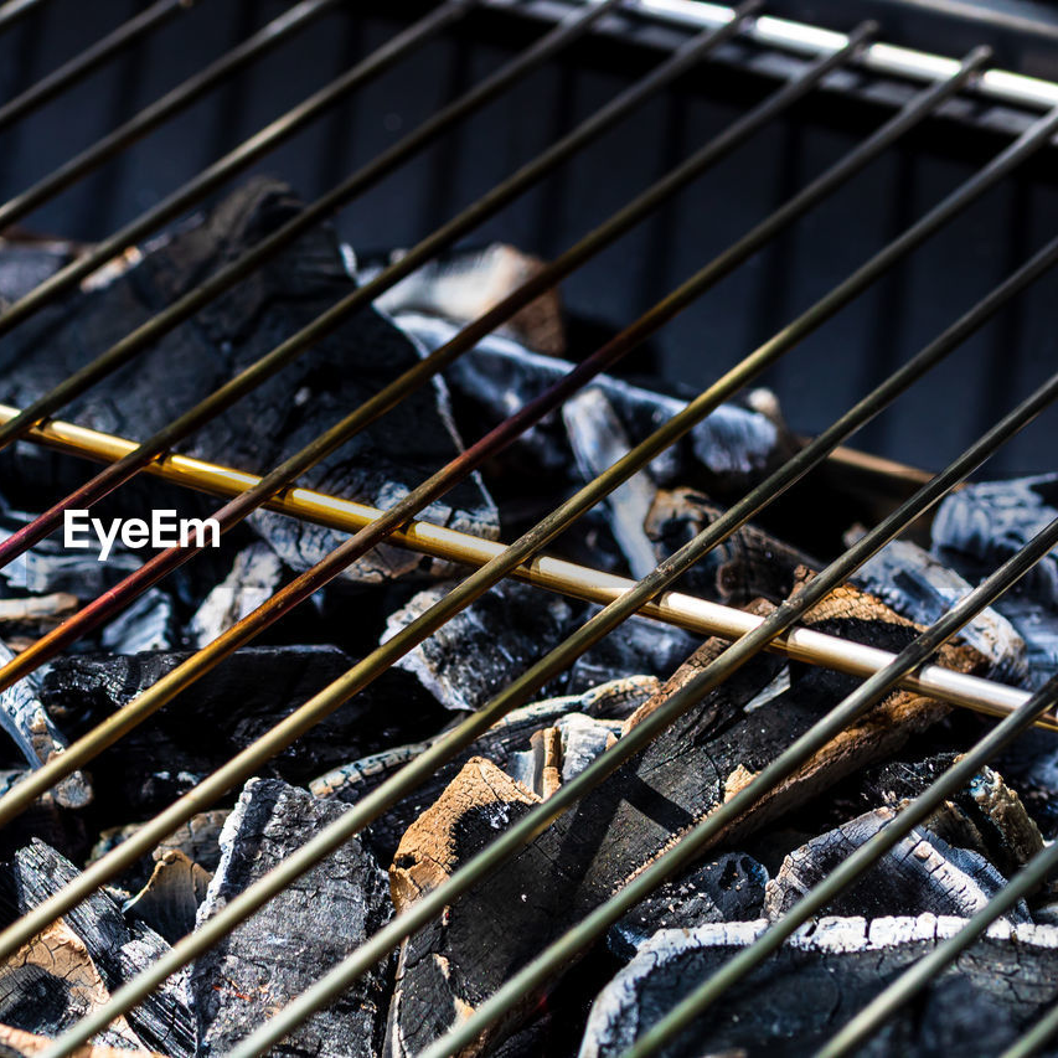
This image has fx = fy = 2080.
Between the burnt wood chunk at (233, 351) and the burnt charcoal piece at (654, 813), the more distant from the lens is the burnt wood chunk.
